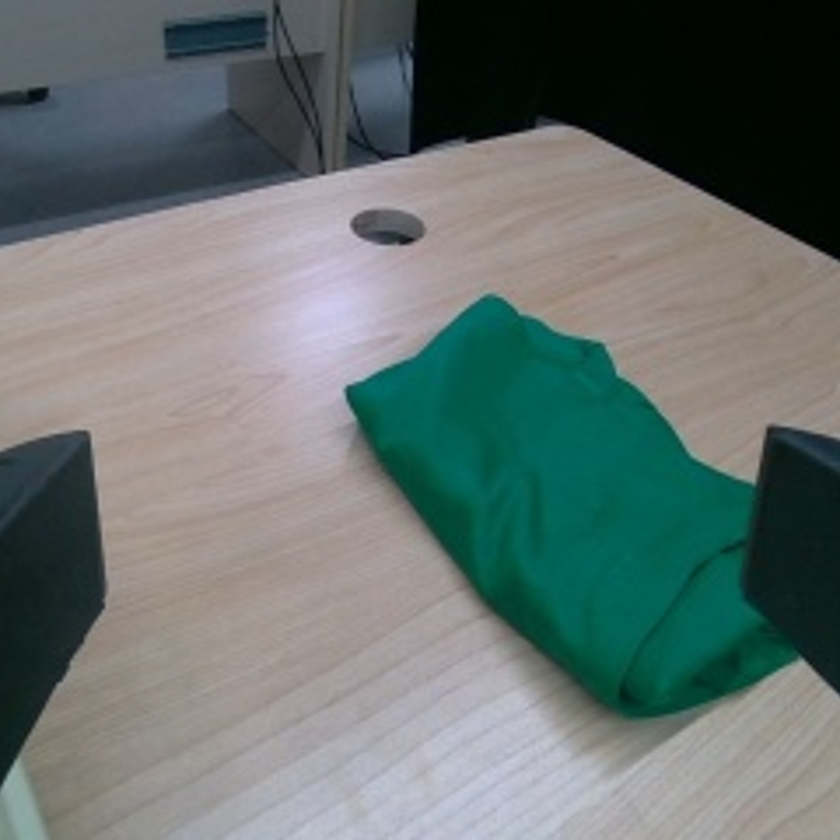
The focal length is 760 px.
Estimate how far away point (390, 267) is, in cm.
46.2
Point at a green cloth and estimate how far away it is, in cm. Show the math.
Pixel: (554, 481)
Opposite edges: (415, 355), (761, 677)
Span in the image = sqrt((761 - 415)^2 + (677 - 355)^2) = 473 px
True span: about 18.4 cm
Depth = focal length * true span / span in the image = 760 * 18.4 / 473 = 29.6 cm
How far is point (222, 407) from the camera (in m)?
0.359
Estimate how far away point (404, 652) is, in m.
0.271
